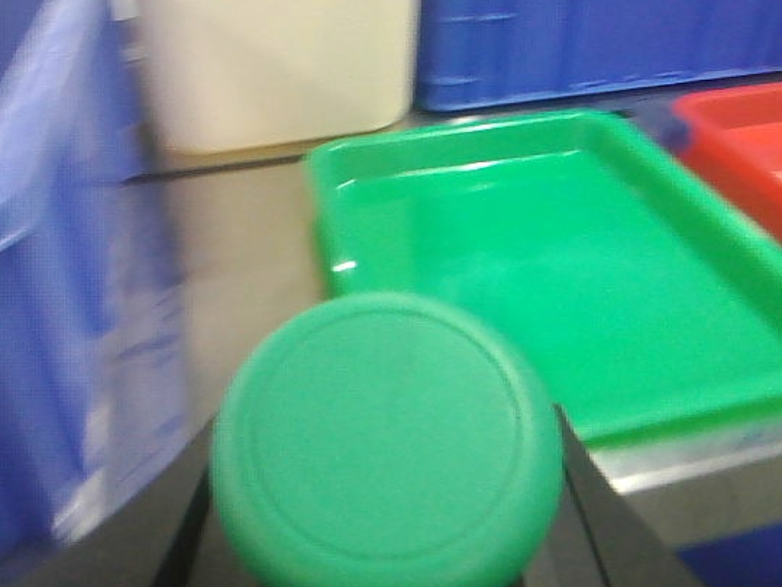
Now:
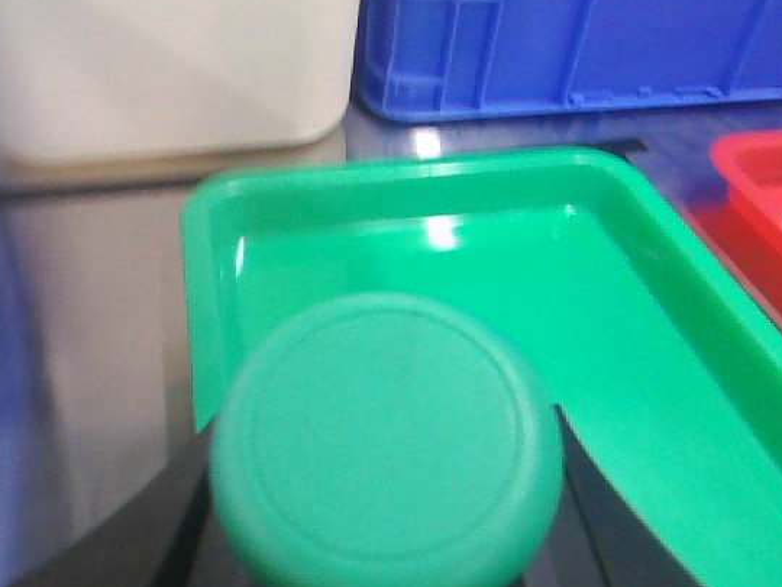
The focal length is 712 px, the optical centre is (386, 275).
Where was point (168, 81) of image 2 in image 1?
[289, 88]
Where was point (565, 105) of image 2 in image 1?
[570, 92]
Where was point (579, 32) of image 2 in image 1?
[573, 36]
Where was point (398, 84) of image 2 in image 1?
[444, 86]
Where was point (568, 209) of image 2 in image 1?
[575, 151]
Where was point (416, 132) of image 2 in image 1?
[459, 117]
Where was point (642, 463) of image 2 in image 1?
[626, 276]
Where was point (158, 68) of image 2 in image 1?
[283, 79]
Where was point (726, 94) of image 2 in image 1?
[695, 76]
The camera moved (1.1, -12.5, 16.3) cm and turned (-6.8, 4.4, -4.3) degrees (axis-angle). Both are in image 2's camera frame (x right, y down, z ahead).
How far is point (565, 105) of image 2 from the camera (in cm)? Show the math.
Match in image 1: (570, 92)
Lens distortion: small
Without the rotation = (570, 92) rotated by (6.8, -4.4, 4.3) degrees = (535, 16)
Shift in y = 16 - 105 = -89 px
Pixels from centre = 16 - 275 = -259 px
Depth = (focal length * move down - pixels from centre * move ahead) / shift = (712 * (-12.5) - (-259) * 16.3) / (-89) = (-8900 - (-4221.7)) / (-89) = -4678.3 / (-89) = 52.6 cm
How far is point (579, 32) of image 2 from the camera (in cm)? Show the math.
Match in image 1: (573, 36)
Lens distortion: small
Without the rotation = (573, 36) rotated by (6.8, -4.4, 4.3) degrees = (544, -43)
Shift in y = -43 - 32 = -75 px
Pixels from centre = -43 - 275 = -318 px
Depth = (focal length * move down - pixels from centre * move ahead) / shift = (712 * (-12.5) - (-318) * 16.3) / (-75) = (-8900 - (-5183.4)) / (-75) = -3716.6 / (-75) = 49.6 cm
